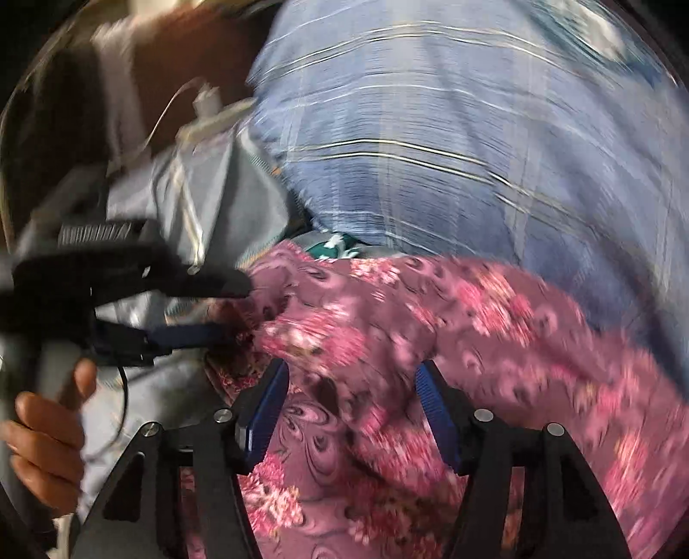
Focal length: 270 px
- Range to the surface at <283, 351> in mm? Leave out the unit.
= 167
- If you measured from the camera, would the surface at <150, 337> or the surface at <388, 90> be closer?
= surface at <150, 337>
- What's the camera's distance to the plaid pillow at <431, 142> in mm? Leave out the unit.
= 207
- Along the viewing direction, how far away is the surface at <272, 402> in mm? Leave out the unit.
= 90
- please estimate depth for the surface at <505, 228>
(in mm) Leave out the unit.
= 192
- How far from the camera would you say the surface at <444, 227> is in mm? Leave out the unit.
= 230
- Give the depth of the surface at <197, 287> relative to the camera. (in mm) Leave out the unit.
= 105
